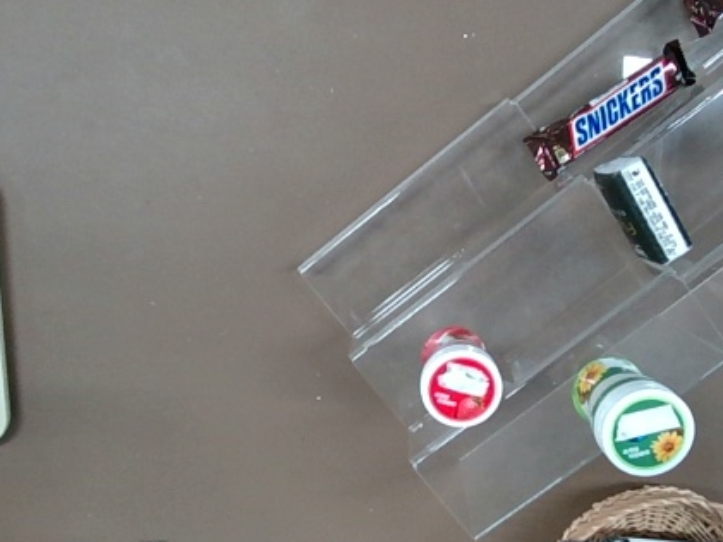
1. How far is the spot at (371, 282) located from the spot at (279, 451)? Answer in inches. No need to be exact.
7
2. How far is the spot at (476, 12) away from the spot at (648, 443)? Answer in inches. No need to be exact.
15
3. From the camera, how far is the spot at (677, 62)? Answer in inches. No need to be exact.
19
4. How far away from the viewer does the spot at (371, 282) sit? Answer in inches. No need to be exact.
24
